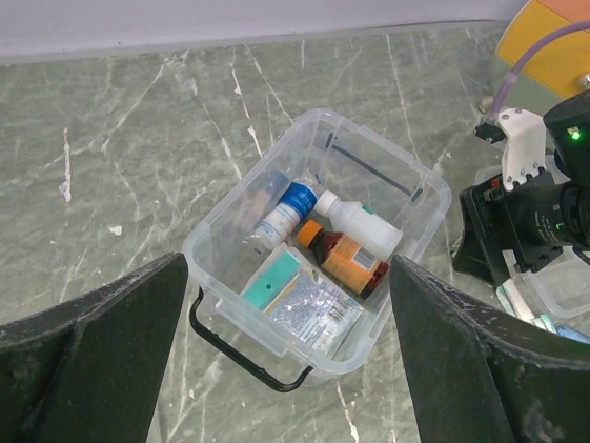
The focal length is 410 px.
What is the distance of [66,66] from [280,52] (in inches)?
11.57

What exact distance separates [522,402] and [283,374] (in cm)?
36.6

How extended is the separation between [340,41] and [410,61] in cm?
11.8

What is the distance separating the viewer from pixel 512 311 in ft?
1.533

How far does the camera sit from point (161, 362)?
0.414ft

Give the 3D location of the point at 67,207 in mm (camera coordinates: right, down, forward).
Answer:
(-248, -15, 451)

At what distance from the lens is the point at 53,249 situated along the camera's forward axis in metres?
0.427

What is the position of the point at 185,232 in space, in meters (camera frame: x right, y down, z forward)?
(-0.121, 0.011, 0.458)

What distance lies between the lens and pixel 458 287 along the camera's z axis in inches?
18.70

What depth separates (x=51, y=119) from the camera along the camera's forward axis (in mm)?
501

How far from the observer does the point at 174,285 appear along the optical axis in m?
0.137

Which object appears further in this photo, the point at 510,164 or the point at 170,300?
the point at 510,164

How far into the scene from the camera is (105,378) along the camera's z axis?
9.0 centimetres

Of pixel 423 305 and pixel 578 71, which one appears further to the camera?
pixel 578 71

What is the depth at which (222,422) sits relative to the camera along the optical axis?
1.232 feet

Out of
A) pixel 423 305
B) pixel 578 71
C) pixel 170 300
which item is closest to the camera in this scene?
pixel 423 305

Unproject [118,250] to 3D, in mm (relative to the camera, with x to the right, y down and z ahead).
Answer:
(-186, 31, 436)

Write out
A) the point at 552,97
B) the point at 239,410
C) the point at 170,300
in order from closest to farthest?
1. the point at 170,300
2. the point at 239,410
3. the point at 552,97

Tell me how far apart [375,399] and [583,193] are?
26.2 centimetres

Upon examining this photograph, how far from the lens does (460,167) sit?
562 millimetres

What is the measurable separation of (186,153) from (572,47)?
18.92 inches

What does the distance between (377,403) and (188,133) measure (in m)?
0.380

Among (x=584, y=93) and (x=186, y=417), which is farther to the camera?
(x=186, y=417)
